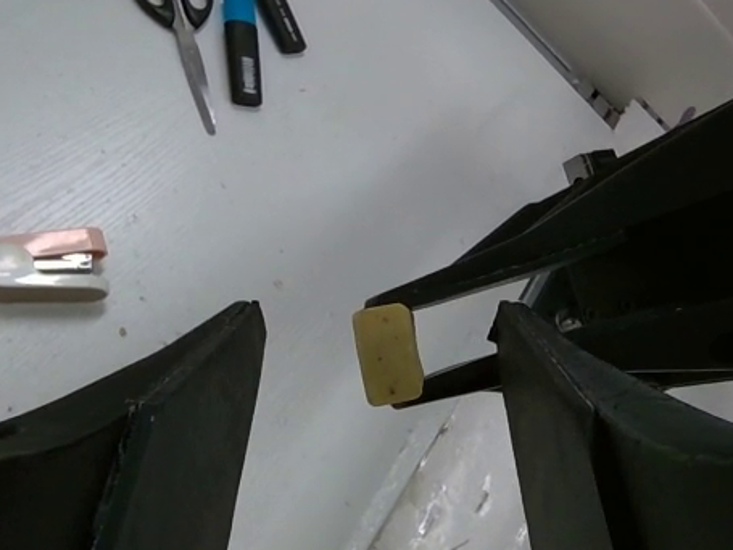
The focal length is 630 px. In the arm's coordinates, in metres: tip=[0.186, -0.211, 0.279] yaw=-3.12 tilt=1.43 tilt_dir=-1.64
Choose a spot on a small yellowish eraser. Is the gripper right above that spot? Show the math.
Small yellowish eraser: at (387, 354)
Going straight down, the gripper lands at: (160, 480)
Offset right in the picture ≈ 0.004 m
Offset up in the picture ≈ -0.008 m (measured parallel to the ground, though from here the point appears above the landing spot)
Picture right, in the arm's axes = (cos(yaw), sin(yaw)) = (cos(-3.12), sin(-3.12)) = (-1.000, -0.022)
Picture up, in the arm's axes = (-sin(yaw), cos(yaw)) = (0.022, -1.000)
Move = offset right · picture right + offset up · picture up = 0.004 · (-1.000, -0.022) + (-0.008) · (0.022, -1.000) = (-0.004, 0.008) m
New position = tip + move = (0.186, -0.211) + (-0.004, 0.008) = (0.182, -0.203) m
Length of the move = √((-0.004)² + 0.008²) = 0.009 m
Lined up (within 0.02 m)? 0.009 < 0.02, so yes
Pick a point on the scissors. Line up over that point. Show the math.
Scissors: at (178, 18)
Going straight down, the gripper lands at: (160, 480)
Offset right in the picture ≈ -0.049 m (measured parallel to the ground, though from here the point appears right of the landing spot)
Offset up in the picture ≈ 0.337 m
Picture right, in the arm's axes = (cos(yaw), sin(yaw)) = (cos(-3.12), sin(-3.12)) = (-1.000, -0.022)
Picture up, in the arm's axes = (-sin(yaw), cos(yaw)) = (0.022, -1.000)
Move = offset right · picture right + offset up · picture up = -0.049 · (-1.000, -0.022) + 0.337 · (0.022, -1.000) = (0.056, -0.336) m
New position = tip + move = (0.186, -0.211) + (0.056, -0.336) = (0.242, -0.547) m
Length of the move = √(0.056² + (-0.336)²) = 0.341 m
Lined up to begin with (within 0.02 m)? 0.341 ≥ 0.02, so no
